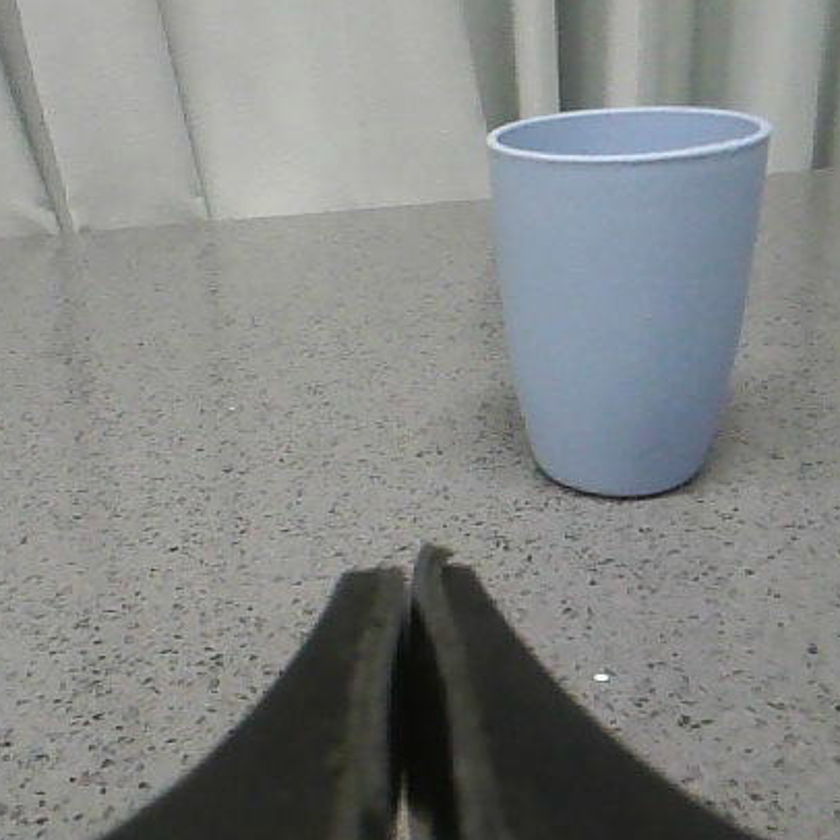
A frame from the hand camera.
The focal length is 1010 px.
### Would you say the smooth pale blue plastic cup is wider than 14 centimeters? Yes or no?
no

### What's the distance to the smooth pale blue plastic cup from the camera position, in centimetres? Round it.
26

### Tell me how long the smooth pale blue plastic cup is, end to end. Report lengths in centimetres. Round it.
12

